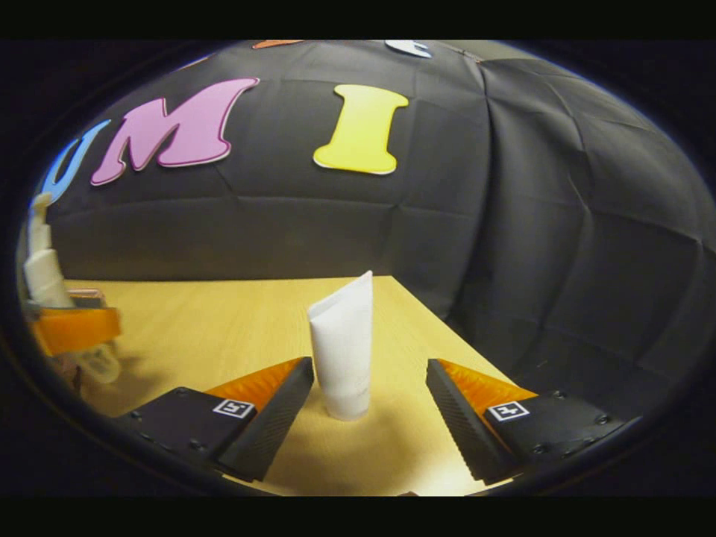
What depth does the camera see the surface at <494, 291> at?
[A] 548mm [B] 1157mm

A

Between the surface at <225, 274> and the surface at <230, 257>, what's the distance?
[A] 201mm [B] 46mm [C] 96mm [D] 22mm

B

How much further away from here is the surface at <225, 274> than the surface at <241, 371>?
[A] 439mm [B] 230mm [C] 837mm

B

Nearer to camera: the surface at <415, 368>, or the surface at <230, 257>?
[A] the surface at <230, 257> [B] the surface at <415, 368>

B

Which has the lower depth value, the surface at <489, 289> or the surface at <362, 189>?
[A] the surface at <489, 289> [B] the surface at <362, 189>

B

